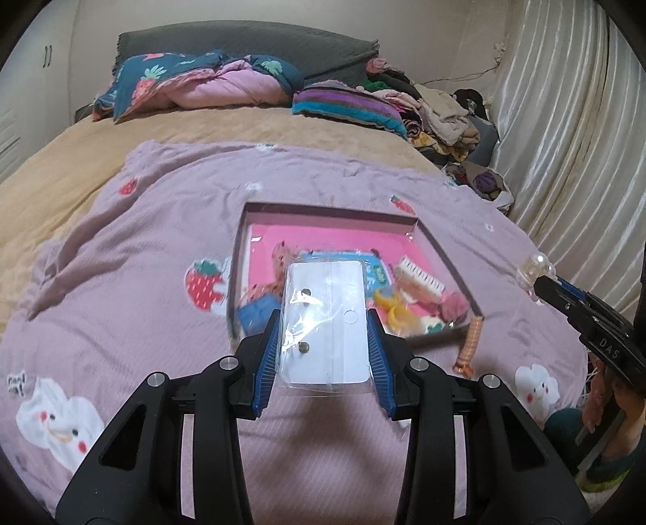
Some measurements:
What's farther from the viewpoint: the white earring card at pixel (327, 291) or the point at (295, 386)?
I think the white earring card at pixel (327, 291).
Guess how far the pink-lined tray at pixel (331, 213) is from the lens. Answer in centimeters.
That's 39.2 centimetres.
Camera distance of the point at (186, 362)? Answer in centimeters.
Roughly 19.6 centimetres from the viewpoint.
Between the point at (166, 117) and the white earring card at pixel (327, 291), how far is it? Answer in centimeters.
I get 113.6 centimetres.
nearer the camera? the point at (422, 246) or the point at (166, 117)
It looks like the point at (422, 246) is nearer.
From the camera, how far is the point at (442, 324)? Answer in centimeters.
Approximately 29.7 centimetres.
